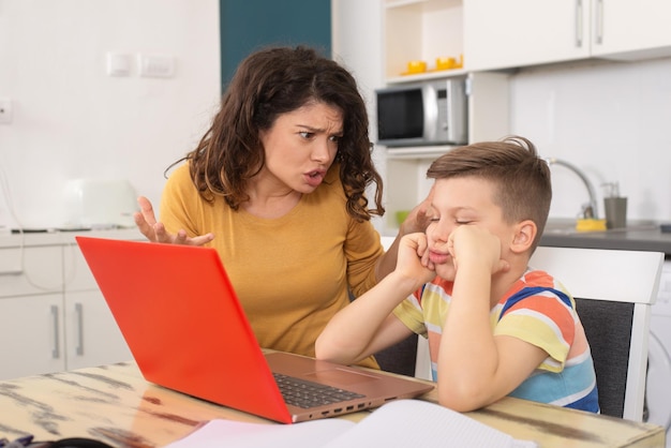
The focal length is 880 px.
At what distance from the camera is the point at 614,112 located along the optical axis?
347 centimetres

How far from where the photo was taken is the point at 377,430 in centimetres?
88

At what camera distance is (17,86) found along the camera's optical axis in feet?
11.3

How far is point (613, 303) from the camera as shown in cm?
135

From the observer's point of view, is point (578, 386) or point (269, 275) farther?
point (269, 275)

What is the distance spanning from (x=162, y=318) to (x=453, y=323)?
388 mm

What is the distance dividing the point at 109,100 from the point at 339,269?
2172mm

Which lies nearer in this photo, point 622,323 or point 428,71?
point 622,323

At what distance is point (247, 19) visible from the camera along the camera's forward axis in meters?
4.20

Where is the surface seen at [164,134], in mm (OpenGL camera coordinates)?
(-740, 387, -3826)

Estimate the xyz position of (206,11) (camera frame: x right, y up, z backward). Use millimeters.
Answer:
(-574, 946, -3928)

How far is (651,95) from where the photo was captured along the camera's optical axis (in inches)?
132

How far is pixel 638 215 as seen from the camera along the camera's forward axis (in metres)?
3.39

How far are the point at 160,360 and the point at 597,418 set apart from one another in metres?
0.59

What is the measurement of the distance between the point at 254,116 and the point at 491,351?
2.59ft

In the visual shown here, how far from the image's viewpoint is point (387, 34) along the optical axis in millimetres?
4125

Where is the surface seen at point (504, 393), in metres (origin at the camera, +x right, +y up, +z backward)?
(0.22, -0.22, -1.15)

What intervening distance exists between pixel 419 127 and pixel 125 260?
2822mm

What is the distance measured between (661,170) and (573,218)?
426mm

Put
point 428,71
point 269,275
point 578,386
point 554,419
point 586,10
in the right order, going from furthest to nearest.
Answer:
point 428,71 > point 586,10 > point 269,275 > point 578,386 > point 554,419

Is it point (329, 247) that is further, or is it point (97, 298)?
point (97, 298)

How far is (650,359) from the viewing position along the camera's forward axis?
8.89 feet

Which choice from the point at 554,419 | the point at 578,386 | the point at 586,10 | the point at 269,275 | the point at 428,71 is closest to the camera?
the point at 554,419
